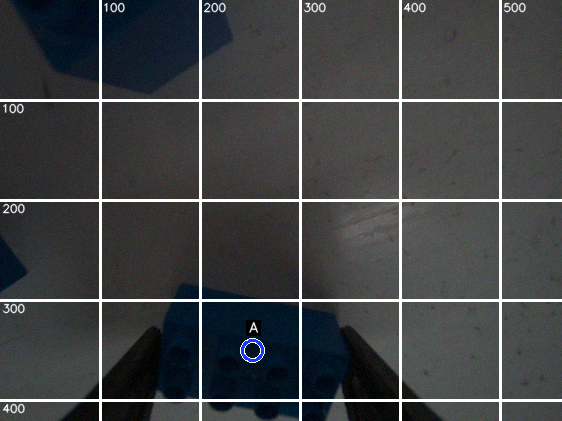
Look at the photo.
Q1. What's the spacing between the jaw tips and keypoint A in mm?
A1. Approx. 15 mm.

